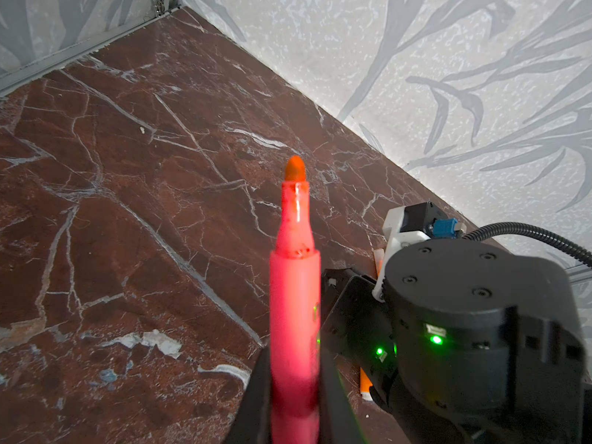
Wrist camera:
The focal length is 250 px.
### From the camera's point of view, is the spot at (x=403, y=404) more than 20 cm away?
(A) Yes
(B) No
B

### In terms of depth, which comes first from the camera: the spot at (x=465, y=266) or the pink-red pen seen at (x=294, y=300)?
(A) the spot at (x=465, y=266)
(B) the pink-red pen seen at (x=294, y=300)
B

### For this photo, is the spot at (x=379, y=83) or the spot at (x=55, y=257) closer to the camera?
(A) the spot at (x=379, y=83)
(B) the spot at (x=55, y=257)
B

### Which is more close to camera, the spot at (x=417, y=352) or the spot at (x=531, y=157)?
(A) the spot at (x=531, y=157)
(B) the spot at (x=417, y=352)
B

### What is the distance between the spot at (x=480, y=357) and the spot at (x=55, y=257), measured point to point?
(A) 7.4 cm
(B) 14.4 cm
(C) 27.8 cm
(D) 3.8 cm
C

